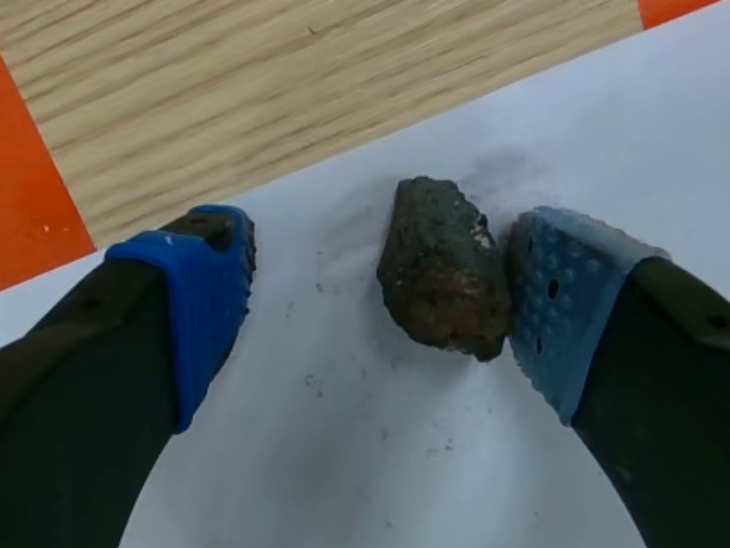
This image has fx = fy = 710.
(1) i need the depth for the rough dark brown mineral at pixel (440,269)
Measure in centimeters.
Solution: 10.3 centimeters.
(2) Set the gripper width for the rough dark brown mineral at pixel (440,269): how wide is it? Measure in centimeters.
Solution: 2.0 centimeters.
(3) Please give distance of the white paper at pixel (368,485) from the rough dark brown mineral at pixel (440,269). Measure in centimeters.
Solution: 5.2 centimeters.
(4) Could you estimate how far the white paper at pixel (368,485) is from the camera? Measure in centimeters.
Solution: 13.2 centimeters.
